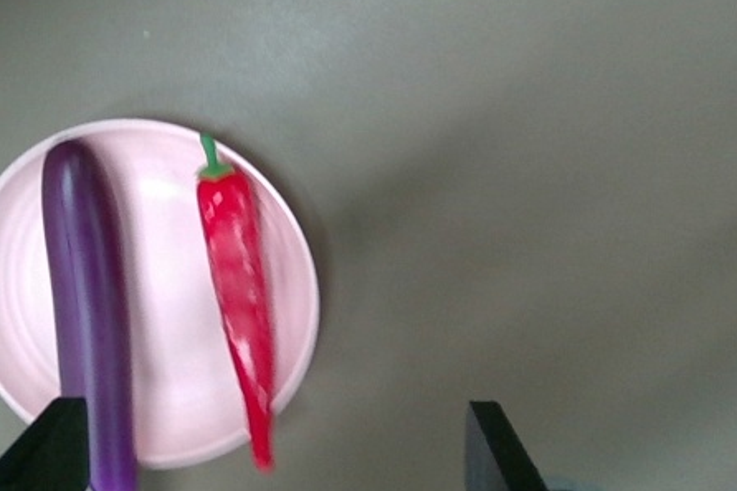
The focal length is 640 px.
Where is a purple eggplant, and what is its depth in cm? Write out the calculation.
Pixel: (81, 233)
Endpoints: (58, 352), (129, 345)
Apparent size = sqrt((129 - 58)^2 + (352 - 345)^2) = 71 px
Actual size ≈ 3.6 cm
Distance from the camera = focal length * actual size / apparent size = 640 * 3.6 / 71 = 32.5 cm
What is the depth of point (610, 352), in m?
0.37
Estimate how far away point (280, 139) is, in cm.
36.3
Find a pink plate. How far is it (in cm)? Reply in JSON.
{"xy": [189, 399], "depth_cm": 38.2}
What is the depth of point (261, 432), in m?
0.35
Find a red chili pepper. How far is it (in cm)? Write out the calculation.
Pixel: (225, 195)
Endpoints: (220, 305), (267, 296)
Apparent size = sqrt((267 - 220)^2 + (305 - 296)^2) = 48 px
Actual size ≈ 2.6 cm
Distance from the camera = focal length * actual size / apparent size = 640 * 2.6 / 48 = 34.7 cm
